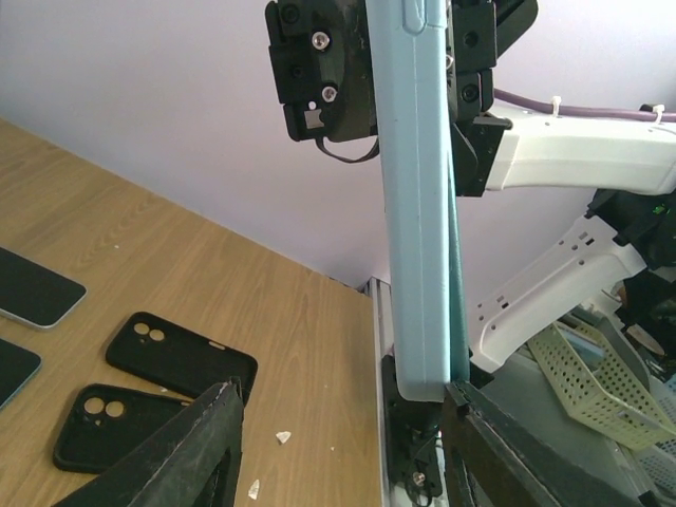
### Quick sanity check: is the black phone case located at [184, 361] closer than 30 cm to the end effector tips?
No

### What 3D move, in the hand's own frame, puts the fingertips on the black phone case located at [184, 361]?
16.4 cm to the left, 21.9 cm down, 28.0 cm forward

